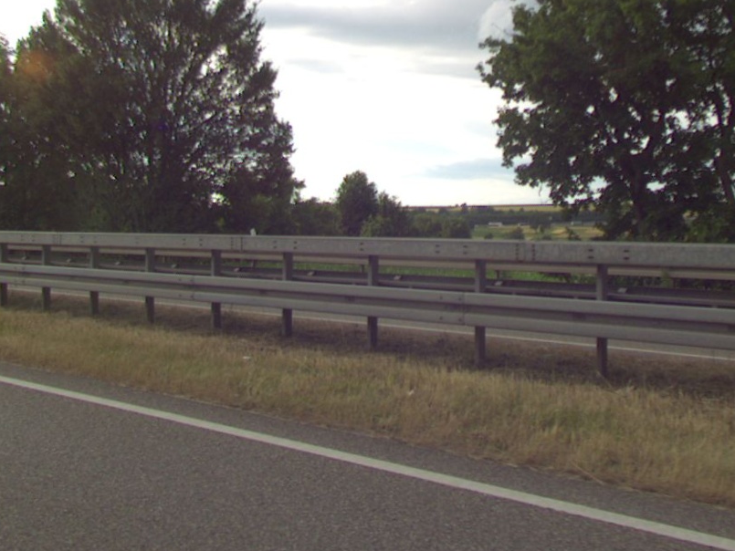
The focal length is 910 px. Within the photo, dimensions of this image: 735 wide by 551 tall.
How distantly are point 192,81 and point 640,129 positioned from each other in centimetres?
1573

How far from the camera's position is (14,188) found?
44096 mm

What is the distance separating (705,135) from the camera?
2171cm

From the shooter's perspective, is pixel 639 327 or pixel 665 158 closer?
pixel 639 327

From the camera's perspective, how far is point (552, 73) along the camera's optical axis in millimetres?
19763

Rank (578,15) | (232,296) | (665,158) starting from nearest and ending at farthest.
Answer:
(232,296) → (578,15) → (665,158)

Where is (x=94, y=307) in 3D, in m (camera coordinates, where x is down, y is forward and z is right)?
(0.48, 14.13, -4.24)

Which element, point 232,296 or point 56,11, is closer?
point 232,296

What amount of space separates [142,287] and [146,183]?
2074 centimetres

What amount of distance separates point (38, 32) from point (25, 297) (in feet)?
66.1

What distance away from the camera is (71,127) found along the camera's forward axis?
30996mm

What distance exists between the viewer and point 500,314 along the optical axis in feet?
27.9

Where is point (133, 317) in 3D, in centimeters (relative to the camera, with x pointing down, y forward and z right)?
(58, 1316, -337)

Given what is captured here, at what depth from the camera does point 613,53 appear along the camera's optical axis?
69.0ft

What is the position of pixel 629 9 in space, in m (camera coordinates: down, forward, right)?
(-5.91, 20.50, 5.98)

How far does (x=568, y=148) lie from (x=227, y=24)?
1374cm

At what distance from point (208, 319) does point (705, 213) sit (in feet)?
45.8

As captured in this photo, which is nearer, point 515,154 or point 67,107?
point 515,154

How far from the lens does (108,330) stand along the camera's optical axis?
1161 centimetres

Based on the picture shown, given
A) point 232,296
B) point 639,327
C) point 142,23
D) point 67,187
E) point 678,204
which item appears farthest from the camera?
point 67,187

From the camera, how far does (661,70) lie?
1949cm

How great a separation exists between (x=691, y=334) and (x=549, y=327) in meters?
1.26

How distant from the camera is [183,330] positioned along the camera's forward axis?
12.0m
